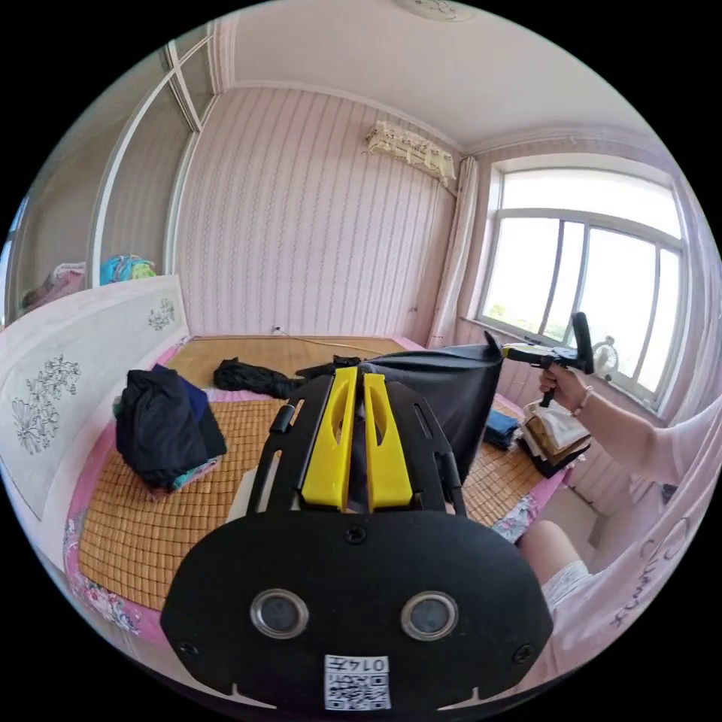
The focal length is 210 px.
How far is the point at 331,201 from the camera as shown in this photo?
147.2 centimetres

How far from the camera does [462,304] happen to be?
6.994ft

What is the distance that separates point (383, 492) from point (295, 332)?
1903 mm

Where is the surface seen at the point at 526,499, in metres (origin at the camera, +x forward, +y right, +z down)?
(0.547, 0.591, 0.480)

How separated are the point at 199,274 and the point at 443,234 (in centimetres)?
244.0

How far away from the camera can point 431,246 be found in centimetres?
201.0

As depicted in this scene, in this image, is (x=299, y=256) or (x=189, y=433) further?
(x=299, y=256)

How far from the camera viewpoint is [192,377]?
92.4cm

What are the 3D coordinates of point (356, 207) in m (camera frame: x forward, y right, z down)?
(1.572, -0.067, -1.434)

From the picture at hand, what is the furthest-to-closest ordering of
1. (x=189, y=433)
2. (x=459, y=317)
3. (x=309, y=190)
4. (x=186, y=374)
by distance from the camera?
(x=459, y=317), (x=309, y=190), (x=186, y=374), (x=189, y=433)

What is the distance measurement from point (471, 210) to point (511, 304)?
1.137 m

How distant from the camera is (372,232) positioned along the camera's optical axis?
1.726m

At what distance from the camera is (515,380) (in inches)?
62.70

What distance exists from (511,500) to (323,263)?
1.980 meters

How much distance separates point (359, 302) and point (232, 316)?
3.791ft

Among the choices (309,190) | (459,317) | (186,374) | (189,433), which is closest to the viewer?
(189,433)

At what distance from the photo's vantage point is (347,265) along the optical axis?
1773mm

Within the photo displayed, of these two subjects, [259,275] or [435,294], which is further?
[435,294]

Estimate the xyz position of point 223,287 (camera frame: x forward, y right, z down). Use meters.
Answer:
(1.428, -1.143, -0.654)

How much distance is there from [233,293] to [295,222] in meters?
0.774

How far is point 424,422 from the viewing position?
0.086 m

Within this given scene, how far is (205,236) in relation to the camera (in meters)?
1.195

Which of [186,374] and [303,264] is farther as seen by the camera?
[303,264]
